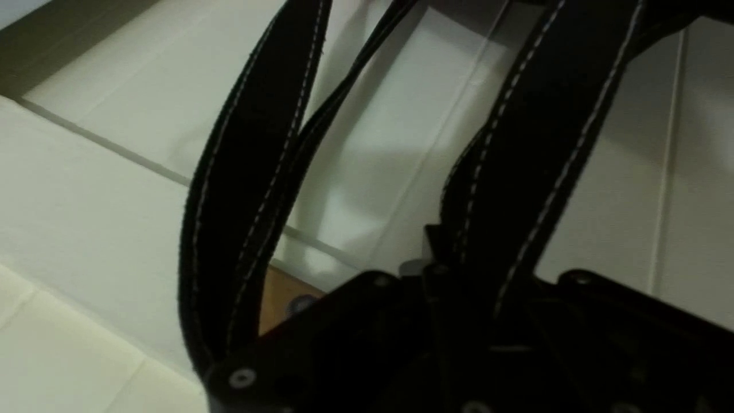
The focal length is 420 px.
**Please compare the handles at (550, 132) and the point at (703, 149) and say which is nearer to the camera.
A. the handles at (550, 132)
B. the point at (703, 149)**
A

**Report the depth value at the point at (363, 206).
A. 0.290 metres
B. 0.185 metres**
A

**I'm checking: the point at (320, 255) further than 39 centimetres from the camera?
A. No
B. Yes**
A

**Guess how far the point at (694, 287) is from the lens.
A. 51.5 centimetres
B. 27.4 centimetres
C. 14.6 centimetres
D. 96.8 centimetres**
B

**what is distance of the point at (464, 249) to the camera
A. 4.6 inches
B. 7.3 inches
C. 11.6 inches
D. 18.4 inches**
A

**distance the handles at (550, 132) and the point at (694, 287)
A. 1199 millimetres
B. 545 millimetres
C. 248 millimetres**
C

